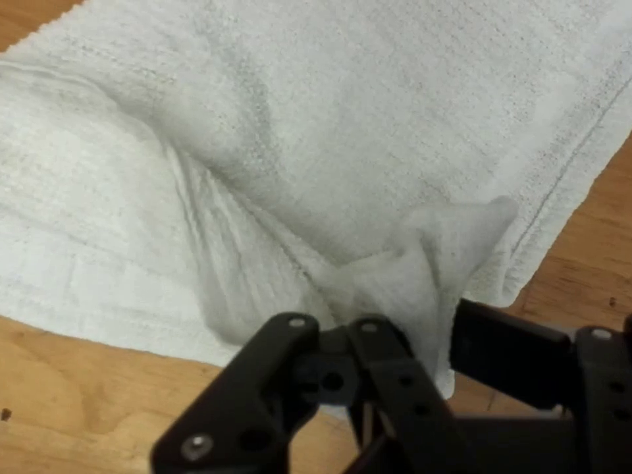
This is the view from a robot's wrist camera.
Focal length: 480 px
Check: pixel x=44, y=307 nearer than 37 centimeters to camera? (Y/N)
Y
The cloth @ x=313, y=132 — depth (cm)? A rough figure will do.
22
Is pixel x=155, y=359 at a shallower depth than pixel x=172, y=197? (Y/N)
N
Camera distance of pixel x=563, y=251 (cm)? A rough figure will do.
22
What distance is pixel x=377, y=237 from the camera at (cm)? A rough figure will do.
23
How far are pixel x=563, y=251 and the cloth @ x=313, y=132 from each other (cm)? A rough figure will do.
13
